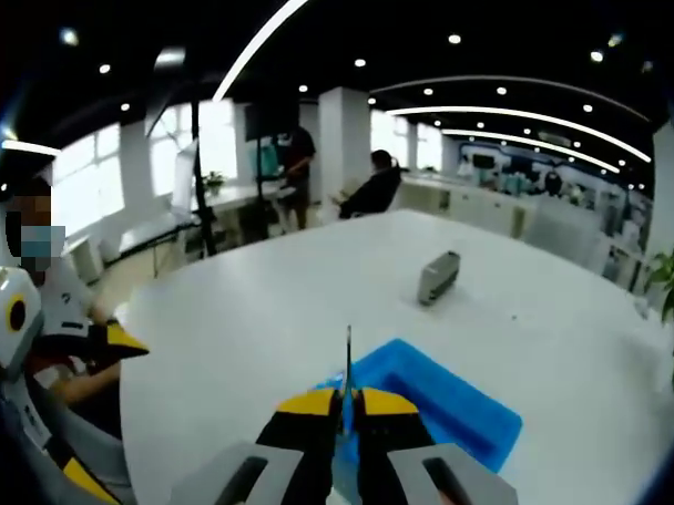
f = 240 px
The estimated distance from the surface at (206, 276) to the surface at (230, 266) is 6.8 cm.
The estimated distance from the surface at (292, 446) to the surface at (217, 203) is 203.1 cm.
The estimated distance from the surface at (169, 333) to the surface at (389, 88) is 423.3 cm.
